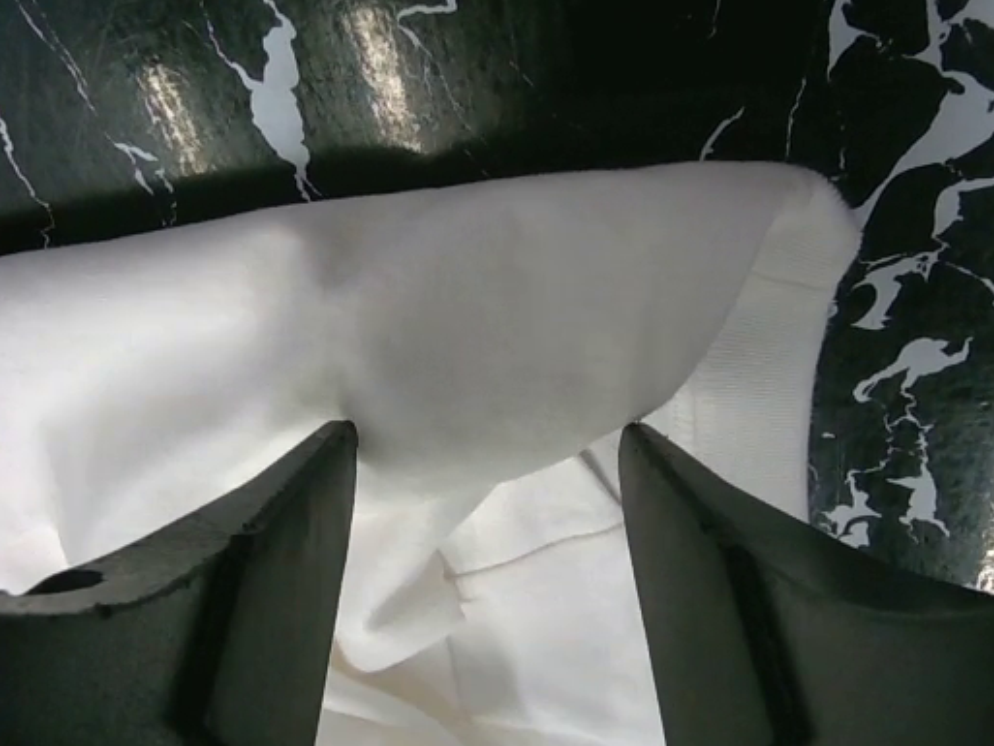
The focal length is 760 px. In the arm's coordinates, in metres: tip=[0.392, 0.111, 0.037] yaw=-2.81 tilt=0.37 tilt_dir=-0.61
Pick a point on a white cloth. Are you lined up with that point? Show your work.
White cloth: pixel (493, 324)
Going straight down, the gripper lands at: (485, 440)
Offset right in the picture: about 0.000 m
Offset up in the picture: about 0.025 m
Picture right, in the arm's axes = (cos(yaw), sin(yaw)) = (cos(-2.81), sin(-2.81)) = (-0.946, -0.326)
Picture up, in the arm's axes = (-sin(yaw), cos(yaw)) = (0.326, -0.946)
Move = offset right * picture right + offset up * picture up = 0.000 * (-0.946, -0.326) + 0.025 * (0.326, -0.946) = (0.008, -0.024) m
New position = tip + move = (0.392, 0.111) + (0.008, -0.024) = (0.400, 0.087) m
Distance to move = sqrt(0.008^2 + (-0.024)^2) = 0.025 m
Lined up (within 0.02 m)? 0.025 >= 0.02, so no
